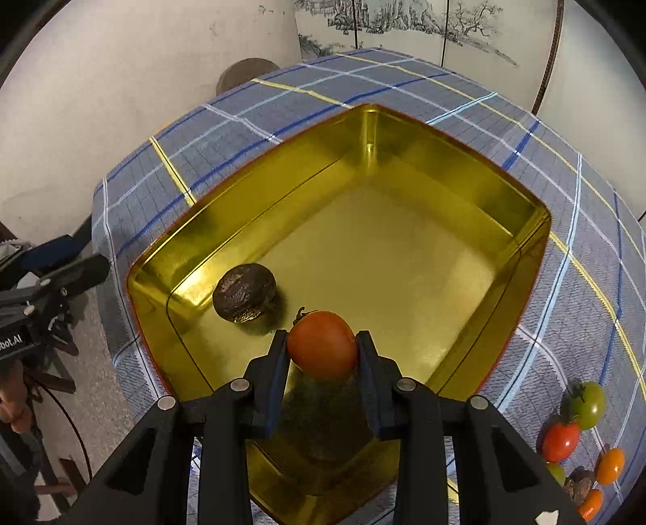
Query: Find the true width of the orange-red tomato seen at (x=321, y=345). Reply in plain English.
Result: About 32 mm.
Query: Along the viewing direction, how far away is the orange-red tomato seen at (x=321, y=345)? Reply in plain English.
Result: Roughly 98 mm from the viewpoint.
